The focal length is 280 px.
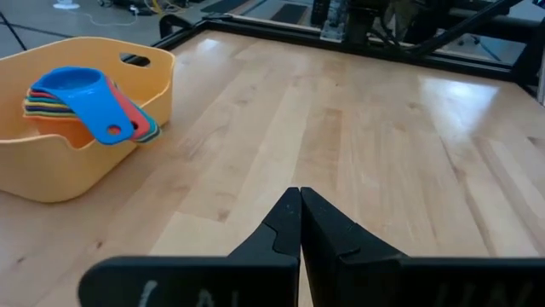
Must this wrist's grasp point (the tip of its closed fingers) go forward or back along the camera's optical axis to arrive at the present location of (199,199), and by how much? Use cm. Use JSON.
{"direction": "forward", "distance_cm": 15.1}

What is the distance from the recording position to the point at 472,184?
1.034ft

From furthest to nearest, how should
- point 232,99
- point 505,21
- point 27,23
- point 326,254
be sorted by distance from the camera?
point 27,23
point 505,21
point 232,99
point 326,254

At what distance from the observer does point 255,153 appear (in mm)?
323

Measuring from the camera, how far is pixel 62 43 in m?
0.318

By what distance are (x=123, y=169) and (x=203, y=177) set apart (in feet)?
0.271

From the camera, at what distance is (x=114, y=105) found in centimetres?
23.9

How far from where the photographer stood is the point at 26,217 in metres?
0.228

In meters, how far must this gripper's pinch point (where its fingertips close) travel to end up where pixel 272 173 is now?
0.190

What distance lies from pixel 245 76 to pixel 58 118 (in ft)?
1.012

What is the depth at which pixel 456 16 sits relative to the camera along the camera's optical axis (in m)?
0.865

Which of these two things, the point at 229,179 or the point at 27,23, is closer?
the point at 229,179

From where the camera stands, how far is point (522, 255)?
0.802ft

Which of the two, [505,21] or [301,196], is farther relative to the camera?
[505,21]

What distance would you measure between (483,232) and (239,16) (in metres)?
0.716

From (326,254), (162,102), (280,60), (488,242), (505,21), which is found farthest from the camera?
(505,21)

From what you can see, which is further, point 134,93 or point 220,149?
point 134,93

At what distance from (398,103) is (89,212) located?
454 millimetres

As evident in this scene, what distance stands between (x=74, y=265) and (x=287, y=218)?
0.205 meters

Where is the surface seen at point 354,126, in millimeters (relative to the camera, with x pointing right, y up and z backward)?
(113, 42, -390)

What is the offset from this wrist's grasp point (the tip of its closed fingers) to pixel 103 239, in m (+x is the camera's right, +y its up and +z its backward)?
(-0.148, -0.047, -0.110)

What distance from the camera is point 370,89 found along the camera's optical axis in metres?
0.495

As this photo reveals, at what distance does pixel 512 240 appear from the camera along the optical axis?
256 millimetres

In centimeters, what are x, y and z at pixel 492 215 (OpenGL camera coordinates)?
(22.3, -6.0, -27.9)

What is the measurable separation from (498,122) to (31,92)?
0.609 metres

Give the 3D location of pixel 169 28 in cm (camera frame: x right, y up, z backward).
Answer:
(-24.0, 29.2, -62.7)

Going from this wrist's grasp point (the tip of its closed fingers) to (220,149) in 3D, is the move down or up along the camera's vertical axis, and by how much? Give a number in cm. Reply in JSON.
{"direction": "up", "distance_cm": 2.7}
